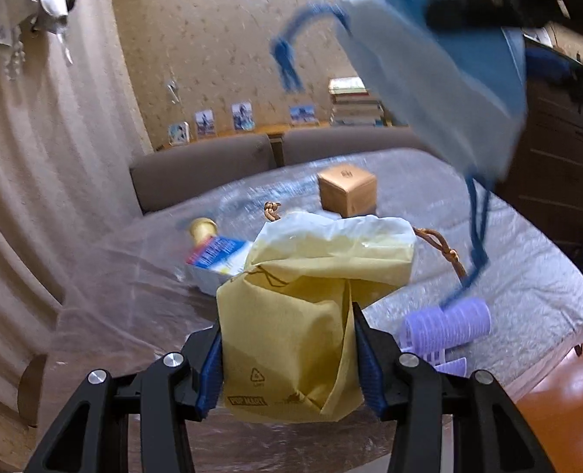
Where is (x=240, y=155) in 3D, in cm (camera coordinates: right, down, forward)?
(-23.9, -38.7, 120.8)

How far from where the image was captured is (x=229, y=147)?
121.7 cm

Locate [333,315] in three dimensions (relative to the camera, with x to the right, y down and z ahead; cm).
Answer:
(1.5, 2.9, 9.5)

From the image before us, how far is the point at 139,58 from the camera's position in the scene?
1211 mm

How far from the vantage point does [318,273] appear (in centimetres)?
10.3

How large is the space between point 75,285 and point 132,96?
1617mm

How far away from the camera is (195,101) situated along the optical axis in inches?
54.33

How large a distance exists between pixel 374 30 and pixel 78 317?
41.4cm

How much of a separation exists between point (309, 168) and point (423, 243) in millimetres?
265

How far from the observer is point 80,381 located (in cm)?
18.9

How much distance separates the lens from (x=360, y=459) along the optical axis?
0.423 ft

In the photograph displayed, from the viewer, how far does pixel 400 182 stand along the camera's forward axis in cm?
39.4

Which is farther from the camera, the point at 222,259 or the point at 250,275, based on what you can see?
the point at 222,259

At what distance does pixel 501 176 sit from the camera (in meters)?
0.068

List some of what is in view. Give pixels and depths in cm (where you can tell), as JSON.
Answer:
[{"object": "table", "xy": [530, 275]}, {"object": "yellow bag", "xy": [292, 336], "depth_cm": 8.7}, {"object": "thin brown cord", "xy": [443, 246]}, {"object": "bottle", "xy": [203, 230]}, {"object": "small brown box", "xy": [348, 190], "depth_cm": 30.6}]

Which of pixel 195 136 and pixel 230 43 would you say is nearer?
pixel 230 43

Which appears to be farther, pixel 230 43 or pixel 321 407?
pixel 230 43

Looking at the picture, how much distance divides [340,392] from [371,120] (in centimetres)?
125.0
